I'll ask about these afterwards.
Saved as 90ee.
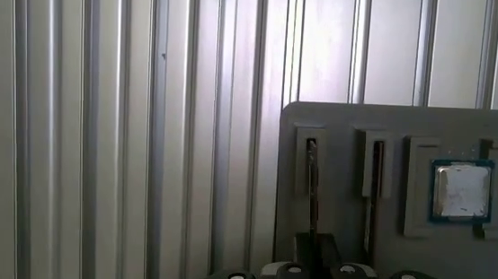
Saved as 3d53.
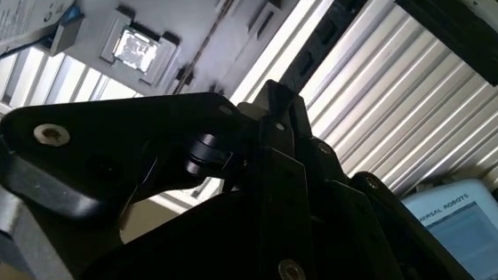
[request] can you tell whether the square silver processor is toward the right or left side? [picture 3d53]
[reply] left
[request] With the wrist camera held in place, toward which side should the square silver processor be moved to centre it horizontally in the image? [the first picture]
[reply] left
